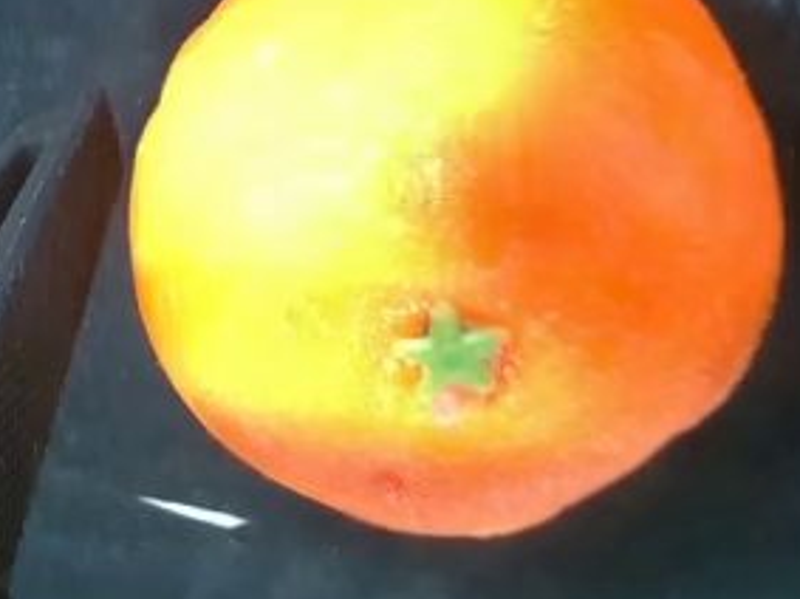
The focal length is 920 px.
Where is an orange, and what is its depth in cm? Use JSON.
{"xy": [459, 207], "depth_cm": 8.0}
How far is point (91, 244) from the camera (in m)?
0.120
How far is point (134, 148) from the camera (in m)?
0.138
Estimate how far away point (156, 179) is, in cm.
9.3
